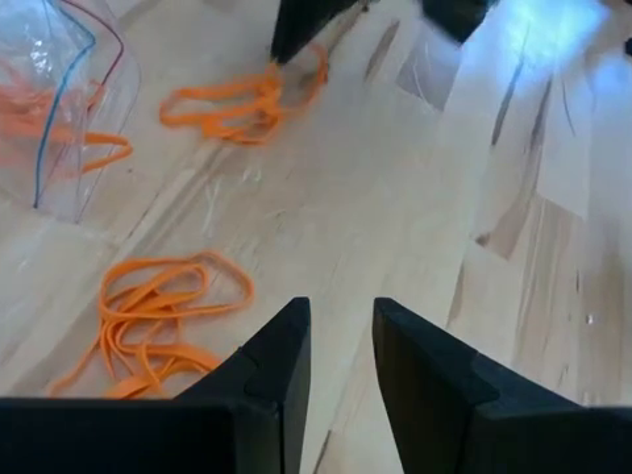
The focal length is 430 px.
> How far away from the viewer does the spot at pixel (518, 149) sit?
About 13.6 in.
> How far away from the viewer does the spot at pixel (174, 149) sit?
About 9.6 in.
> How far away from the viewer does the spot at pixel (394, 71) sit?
About 13.4 in.
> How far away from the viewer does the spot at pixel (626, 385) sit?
About 10.7 in.
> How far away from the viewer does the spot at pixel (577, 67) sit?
About 17.1 in.
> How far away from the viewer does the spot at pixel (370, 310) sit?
About 9.3 in.
